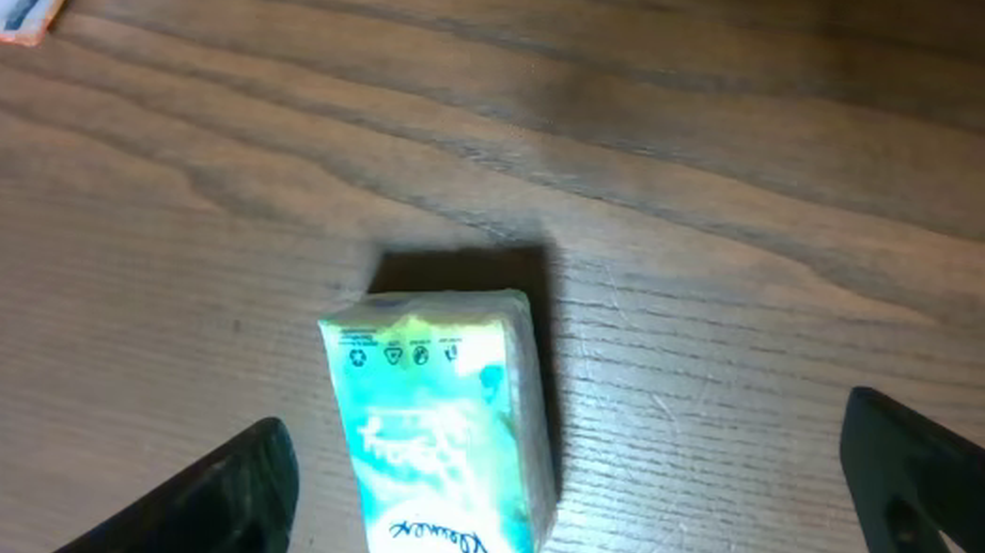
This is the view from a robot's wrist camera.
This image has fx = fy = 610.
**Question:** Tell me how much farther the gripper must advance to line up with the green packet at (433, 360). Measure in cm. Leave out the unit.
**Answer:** 5.0

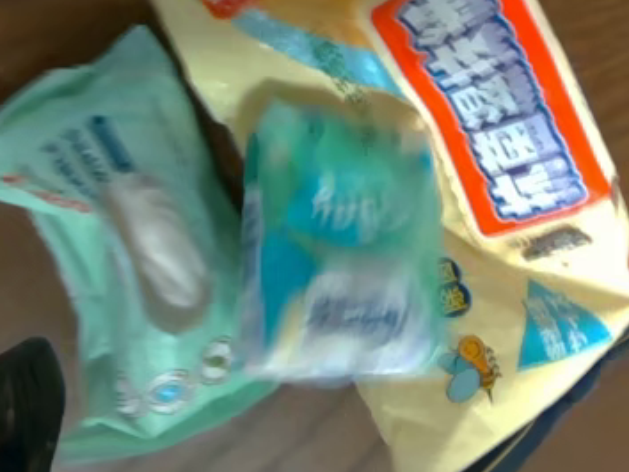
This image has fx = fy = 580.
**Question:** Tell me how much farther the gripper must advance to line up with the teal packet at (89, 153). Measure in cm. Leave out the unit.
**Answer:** 7.1

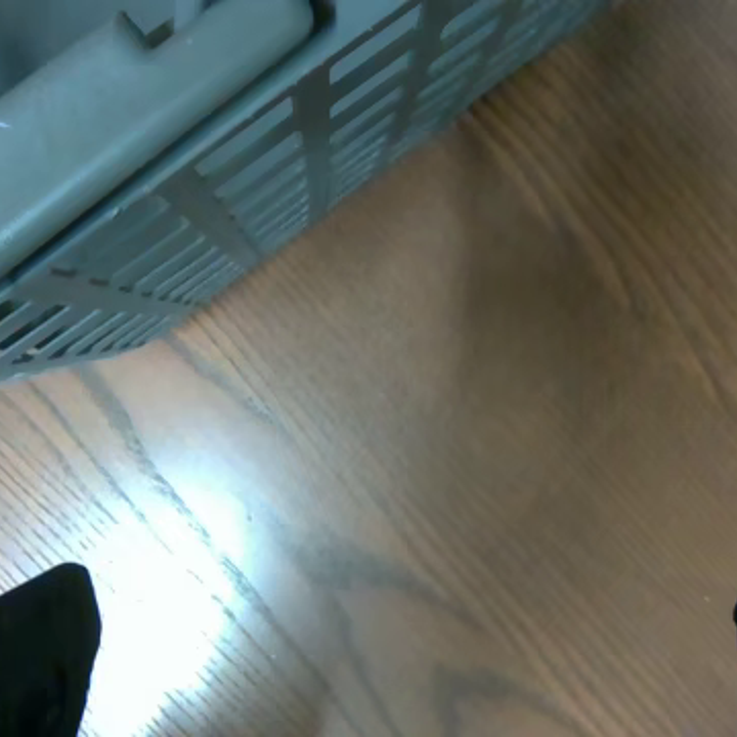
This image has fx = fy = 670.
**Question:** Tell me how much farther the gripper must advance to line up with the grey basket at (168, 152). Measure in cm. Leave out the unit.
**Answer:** 5.9

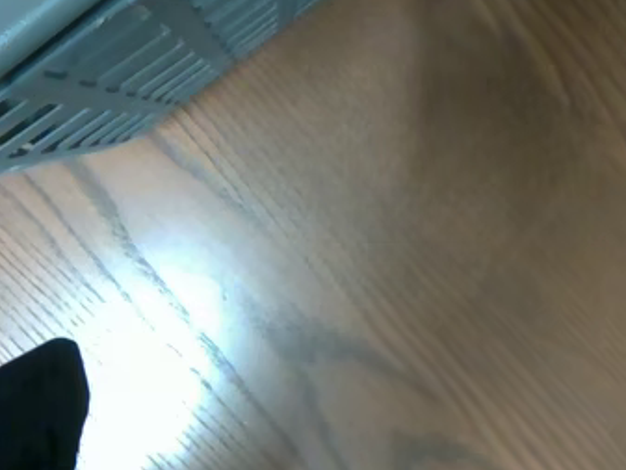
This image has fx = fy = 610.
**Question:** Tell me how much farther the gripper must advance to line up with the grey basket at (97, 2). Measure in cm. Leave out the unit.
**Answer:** 5.1

